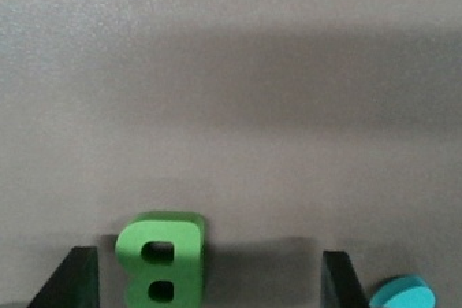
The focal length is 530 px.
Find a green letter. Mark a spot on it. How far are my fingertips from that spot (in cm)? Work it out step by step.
Where the fingertips would meet: pixel (208, 287), depth ≈ 16.4 cm
Green letter: pixel (160, 245), depth ≈ 15.9 cm
Ahead = object depth - fingertip depth = 15.9 - 16.4 = -0.5 cm
Right of the fingertips ≈ -1.4 cm
Down from the fingertips ≈ -1.4 cm
Total distance = sqrt(ahead^2 + right^2 + down^2) = sqrt((-0.5)^2 + (-1.4)^2 + (-1.4)^2) = 2.0 cm
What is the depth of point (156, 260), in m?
0.16
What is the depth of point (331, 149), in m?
0.16
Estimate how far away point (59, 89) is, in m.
0.16
